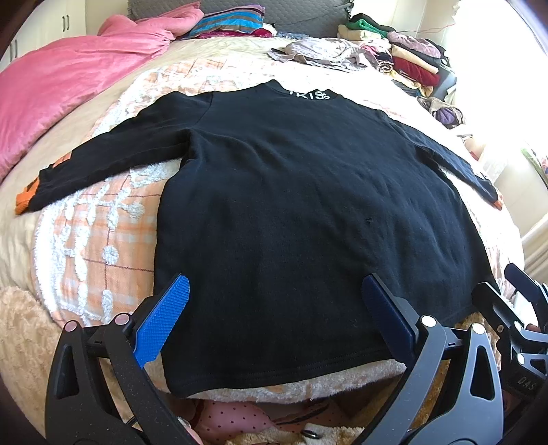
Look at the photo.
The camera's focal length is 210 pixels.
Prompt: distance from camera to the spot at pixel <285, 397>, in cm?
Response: 14.6 cm

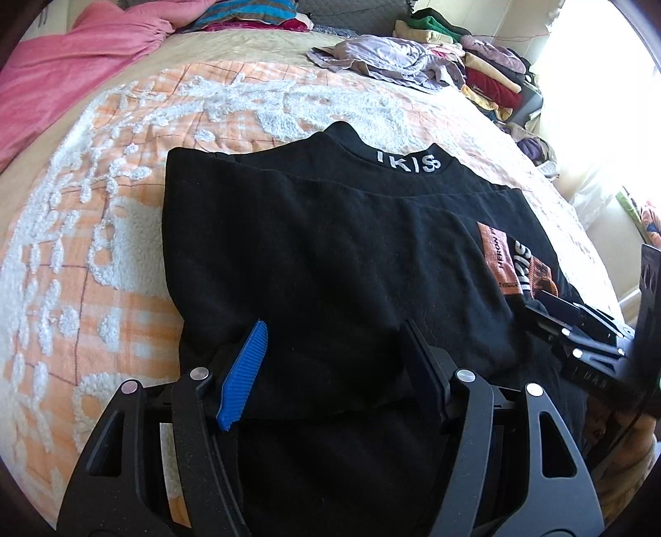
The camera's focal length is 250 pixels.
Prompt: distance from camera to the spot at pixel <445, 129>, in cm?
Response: 37.7 cm

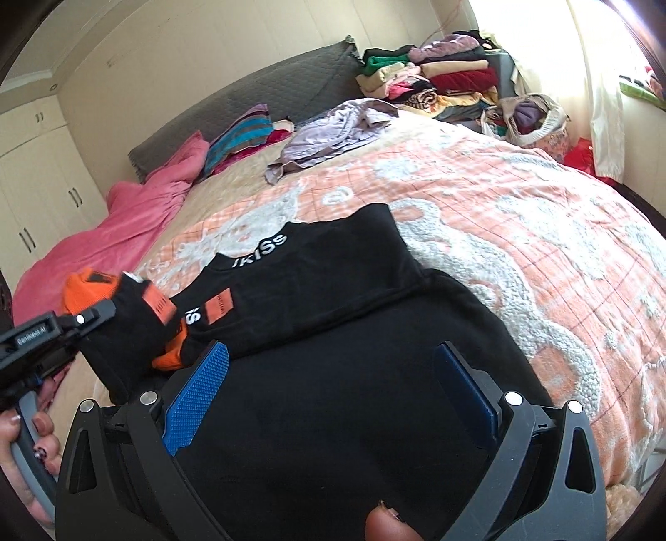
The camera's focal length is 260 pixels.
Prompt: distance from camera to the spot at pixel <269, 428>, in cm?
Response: 16.1 cm

